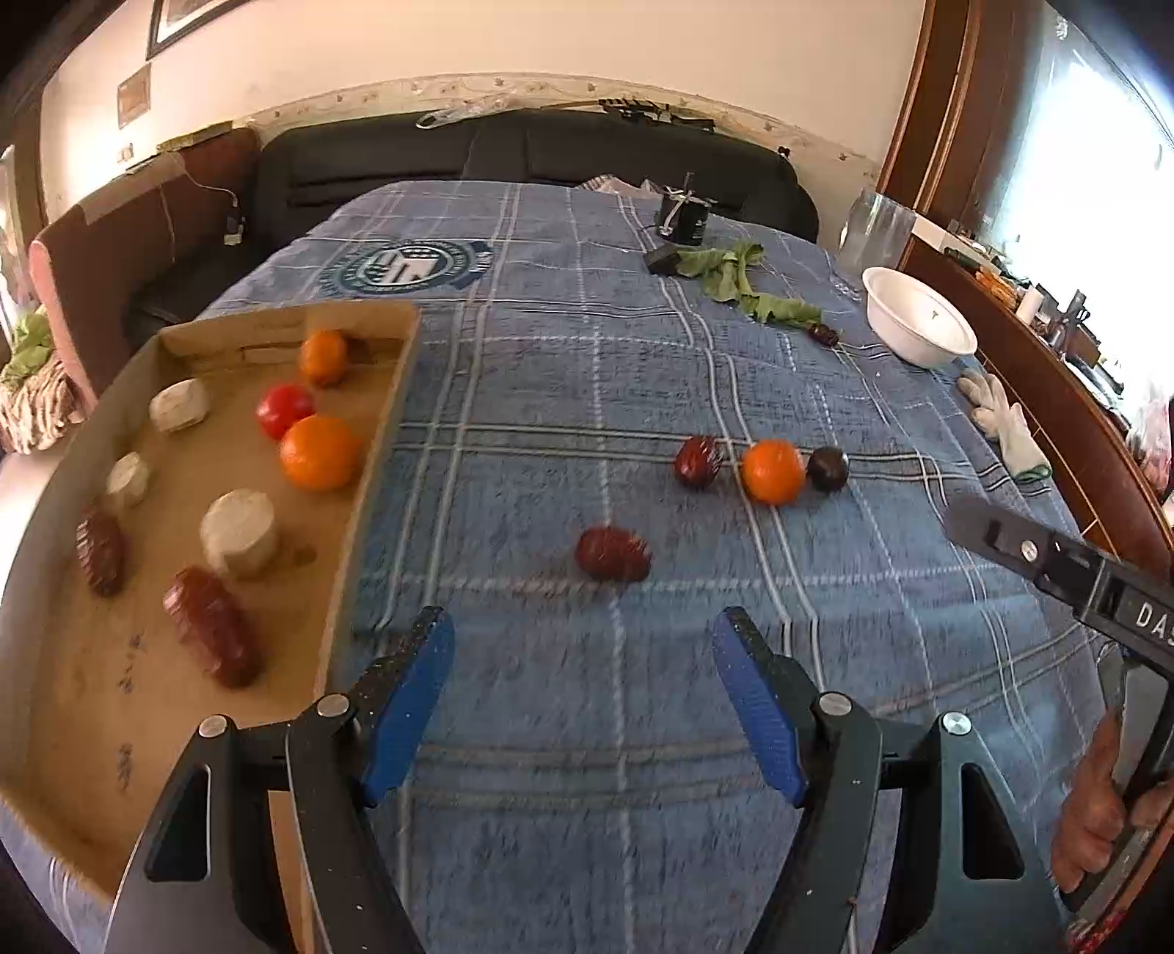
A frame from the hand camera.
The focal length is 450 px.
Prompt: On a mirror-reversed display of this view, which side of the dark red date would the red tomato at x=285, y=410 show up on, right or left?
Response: right

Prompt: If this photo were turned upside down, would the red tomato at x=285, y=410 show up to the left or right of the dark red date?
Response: right

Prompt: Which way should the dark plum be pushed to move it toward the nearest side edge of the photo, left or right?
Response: right

